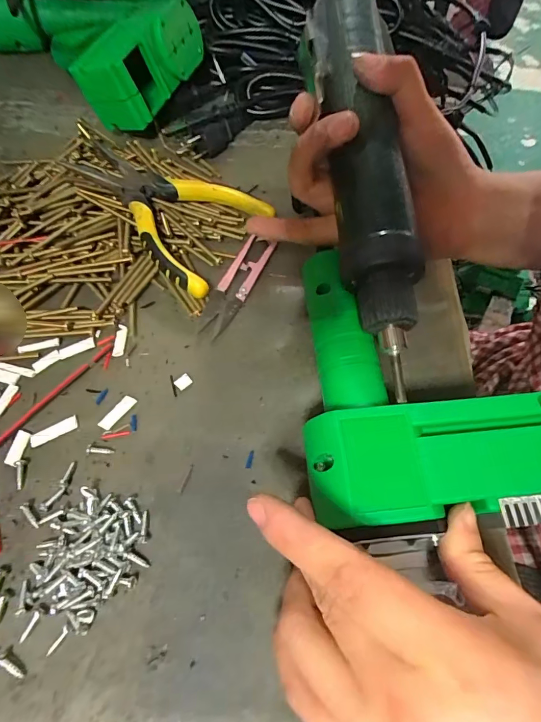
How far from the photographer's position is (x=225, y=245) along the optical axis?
0.304 m

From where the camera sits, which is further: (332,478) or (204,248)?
(204,248)

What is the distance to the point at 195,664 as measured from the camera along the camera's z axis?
0.587 ft

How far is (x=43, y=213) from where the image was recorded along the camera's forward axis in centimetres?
29.0

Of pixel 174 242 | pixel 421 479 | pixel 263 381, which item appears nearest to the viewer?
pixel 421 479

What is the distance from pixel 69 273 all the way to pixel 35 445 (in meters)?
0.115

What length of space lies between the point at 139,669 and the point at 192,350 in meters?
0.161

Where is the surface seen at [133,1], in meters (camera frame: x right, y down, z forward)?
(-0.151, -0.396, 0.441)

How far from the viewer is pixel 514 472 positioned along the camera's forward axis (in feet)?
0.578

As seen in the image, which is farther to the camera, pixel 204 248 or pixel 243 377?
pixel 204 248

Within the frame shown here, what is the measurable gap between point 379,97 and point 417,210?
0.061m

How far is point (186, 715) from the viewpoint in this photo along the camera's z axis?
171mm

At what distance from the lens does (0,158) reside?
347 mm

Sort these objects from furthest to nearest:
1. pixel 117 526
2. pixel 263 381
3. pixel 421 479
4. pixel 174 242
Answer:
pixel 174 242, pixel 263 381, pixel 117 526, pixel 421 479

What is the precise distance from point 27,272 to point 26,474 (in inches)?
5.33

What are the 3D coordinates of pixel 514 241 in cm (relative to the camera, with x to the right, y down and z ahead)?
(14.5, -7.1, 23.6)

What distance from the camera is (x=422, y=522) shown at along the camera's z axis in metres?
0.167

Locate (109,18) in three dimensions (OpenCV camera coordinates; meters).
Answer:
(-0.172, -0.367, 0.430)

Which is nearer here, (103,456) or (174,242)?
(103,456)

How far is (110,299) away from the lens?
268 millimetres

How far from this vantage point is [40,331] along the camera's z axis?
0.256m

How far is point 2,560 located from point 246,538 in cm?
11.7

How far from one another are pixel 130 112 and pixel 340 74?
194 millimetres
